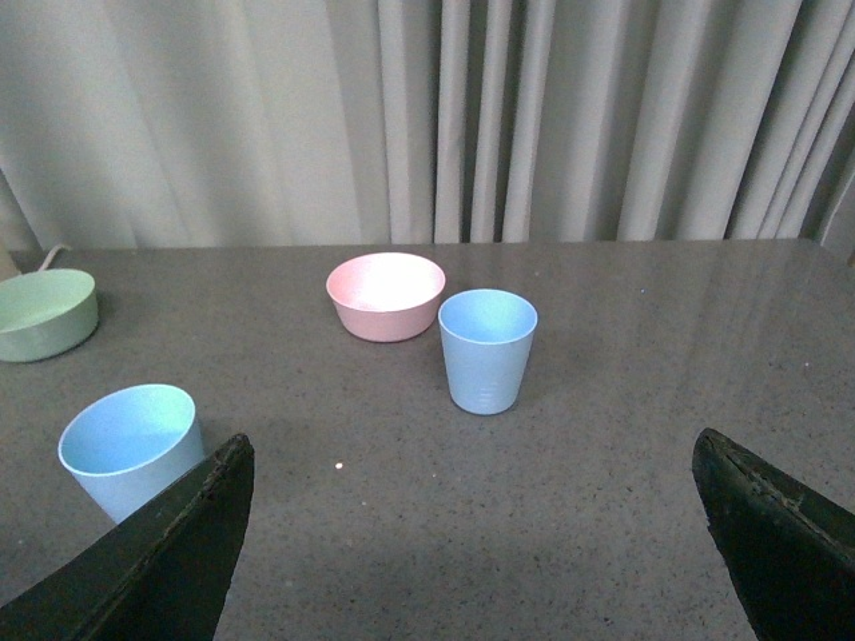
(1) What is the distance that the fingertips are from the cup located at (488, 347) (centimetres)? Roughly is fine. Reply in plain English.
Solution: 29 cm away.
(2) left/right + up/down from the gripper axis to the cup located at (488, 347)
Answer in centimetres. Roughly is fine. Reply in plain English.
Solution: Shift 3 cm right and 14 cm down.
